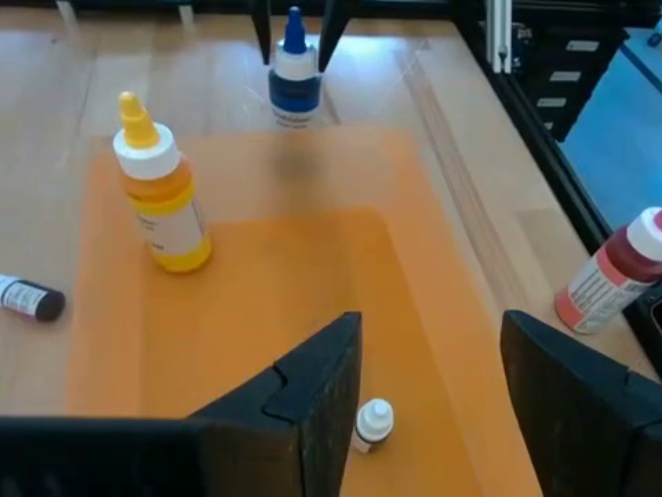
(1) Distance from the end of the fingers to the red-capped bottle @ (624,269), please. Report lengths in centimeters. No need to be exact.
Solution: 19
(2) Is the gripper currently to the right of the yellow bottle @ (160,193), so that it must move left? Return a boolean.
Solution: True
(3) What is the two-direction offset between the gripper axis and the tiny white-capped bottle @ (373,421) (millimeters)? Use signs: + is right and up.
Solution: (-13, -89)
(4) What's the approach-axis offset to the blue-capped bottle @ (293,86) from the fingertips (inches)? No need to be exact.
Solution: 8
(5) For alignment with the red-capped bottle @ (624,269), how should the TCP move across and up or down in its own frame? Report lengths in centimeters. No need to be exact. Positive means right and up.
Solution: (13, -4)
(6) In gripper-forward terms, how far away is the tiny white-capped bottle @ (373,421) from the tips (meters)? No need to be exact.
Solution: 0.07
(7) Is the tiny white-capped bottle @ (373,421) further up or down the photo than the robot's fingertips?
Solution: Down
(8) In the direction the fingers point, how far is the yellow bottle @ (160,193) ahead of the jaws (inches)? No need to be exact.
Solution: 5
